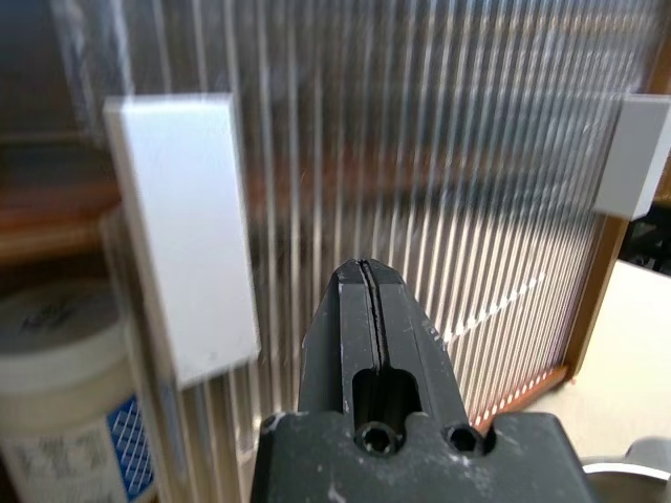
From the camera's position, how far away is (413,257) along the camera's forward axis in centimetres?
15.5

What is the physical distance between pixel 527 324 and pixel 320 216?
17.1 cm

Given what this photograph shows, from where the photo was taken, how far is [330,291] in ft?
0.29

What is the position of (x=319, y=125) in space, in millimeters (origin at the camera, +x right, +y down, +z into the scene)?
(-4, -35, 114)

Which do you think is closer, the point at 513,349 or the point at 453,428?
the point at 453,428

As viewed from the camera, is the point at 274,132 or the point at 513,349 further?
the point at 513,349

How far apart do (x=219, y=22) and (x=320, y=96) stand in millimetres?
30

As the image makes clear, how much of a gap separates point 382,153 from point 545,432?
93 mm

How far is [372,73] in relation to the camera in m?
0.12

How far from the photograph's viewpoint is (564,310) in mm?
267

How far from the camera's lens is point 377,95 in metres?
0.12

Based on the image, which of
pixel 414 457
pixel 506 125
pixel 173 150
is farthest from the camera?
pixel 506 125

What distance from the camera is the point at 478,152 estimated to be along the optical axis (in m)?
0.16

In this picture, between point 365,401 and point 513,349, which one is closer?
point 365,401

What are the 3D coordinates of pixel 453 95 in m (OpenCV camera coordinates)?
(0.040, -0.054, 0.139)

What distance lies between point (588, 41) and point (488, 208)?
0.08m

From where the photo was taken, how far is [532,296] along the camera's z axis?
0.735 feet

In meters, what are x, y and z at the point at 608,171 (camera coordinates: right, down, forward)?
(0.157, -0.048, 0.235)

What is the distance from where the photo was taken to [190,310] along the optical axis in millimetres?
103

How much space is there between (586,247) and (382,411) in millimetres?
231

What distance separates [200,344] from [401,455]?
66 millimetres

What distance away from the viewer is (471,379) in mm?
216

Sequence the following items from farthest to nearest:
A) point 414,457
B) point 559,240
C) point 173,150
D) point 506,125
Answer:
point 559,240
point 506,125
point 173,150
point 414,457
